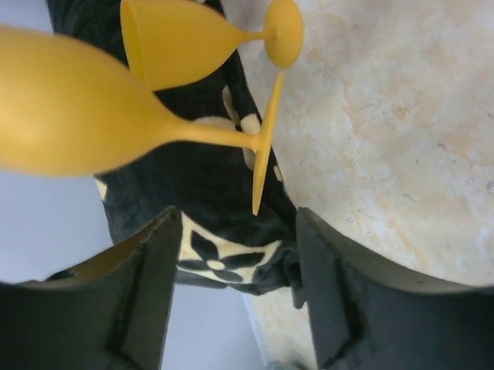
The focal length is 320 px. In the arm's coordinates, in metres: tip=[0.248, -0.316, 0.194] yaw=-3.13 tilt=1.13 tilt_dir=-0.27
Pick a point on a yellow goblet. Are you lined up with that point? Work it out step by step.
Yellow goblet: pixel (178, 40)
Where the gripper would land if lowered vertically: (476, 136)
Offset right in the picture ≈ -0.184 m
Offset up in the picture ≈ 0.040 m
Picture right, in the arm's axes = (cos(yaw), sin(yaw)) = (cos(-3.13), sin(-3.13)) = (-1.000, -0.012)
Picture up, in the arm's axes = (-sin(yaw), cos(yaw)) = (0.012, -1.000)
Move = offset right · picture right + offset up · picture up = -0.184 · (-1.000, -0.012) + 0.040 · (0.012, -1.000) = (0.184, -0.038) m
Goal = tip + move = (0.248, -0.316) + (0.184, -0.038) = (0.432, -0.354) m
Distance to move = √(0.184² + (-0.038)²) = 0.188 m
Lined up (within 0.02 m)? 0.188 ≥ 0.02, so no
